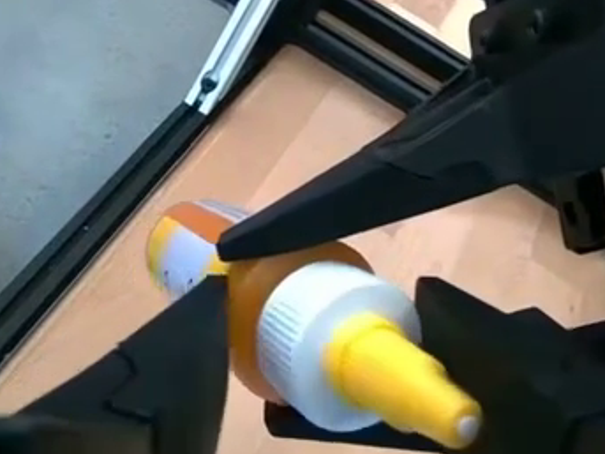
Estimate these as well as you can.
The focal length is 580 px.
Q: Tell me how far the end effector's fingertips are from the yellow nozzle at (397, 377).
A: Around 24 mm to the yellow nozzle at (397, 377).
